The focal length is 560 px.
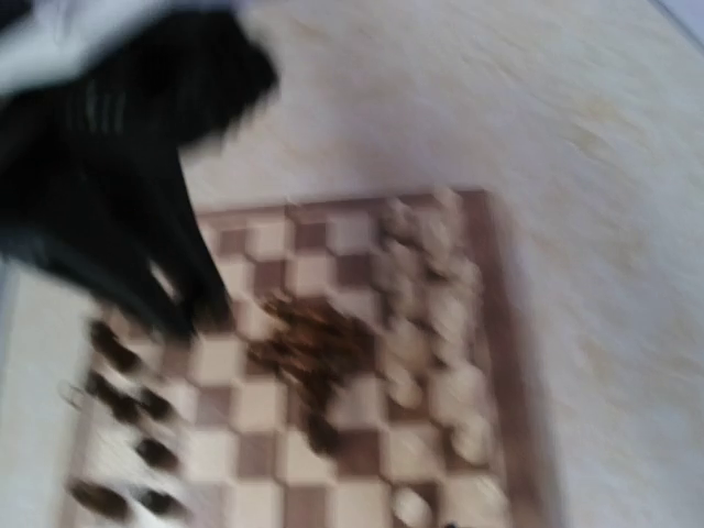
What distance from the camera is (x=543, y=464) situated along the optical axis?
31.1 cm

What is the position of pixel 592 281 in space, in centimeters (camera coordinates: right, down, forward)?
(17.3, 1.2, 37.7)

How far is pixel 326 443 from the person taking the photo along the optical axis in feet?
0.98

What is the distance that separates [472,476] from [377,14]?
0.50 m

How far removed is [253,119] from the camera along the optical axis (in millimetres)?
517

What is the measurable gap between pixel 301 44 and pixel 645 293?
0.42 m

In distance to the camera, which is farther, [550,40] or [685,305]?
[550,40]

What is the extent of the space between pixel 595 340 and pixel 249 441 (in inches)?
9.07

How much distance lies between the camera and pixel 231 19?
108mm

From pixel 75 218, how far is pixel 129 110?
75 mm

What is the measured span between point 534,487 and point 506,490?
0.59 inches

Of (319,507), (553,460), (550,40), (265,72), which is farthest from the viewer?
(550,40)

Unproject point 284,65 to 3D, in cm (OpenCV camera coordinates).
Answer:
(-6.5, -20.6, 56.3)

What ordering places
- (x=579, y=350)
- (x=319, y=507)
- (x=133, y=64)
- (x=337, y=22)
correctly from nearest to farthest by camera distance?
(x=133, y=64) < (x=319, y=507) < (x=579, y=350) < (x=337, y=22)

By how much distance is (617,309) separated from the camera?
0.36 metres

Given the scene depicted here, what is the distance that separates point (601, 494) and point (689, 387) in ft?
0.31

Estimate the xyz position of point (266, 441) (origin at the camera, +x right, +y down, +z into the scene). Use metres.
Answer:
(-0.046, 0.103, 0.315)

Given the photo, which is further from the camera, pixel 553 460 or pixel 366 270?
pixel 366 270

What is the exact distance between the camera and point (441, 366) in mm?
329

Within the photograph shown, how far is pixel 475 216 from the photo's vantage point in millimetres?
390

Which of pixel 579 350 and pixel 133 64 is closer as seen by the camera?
pixel 133 64

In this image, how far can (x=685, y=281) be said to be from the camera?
0.37m

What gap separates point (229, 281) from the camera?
38.3cm
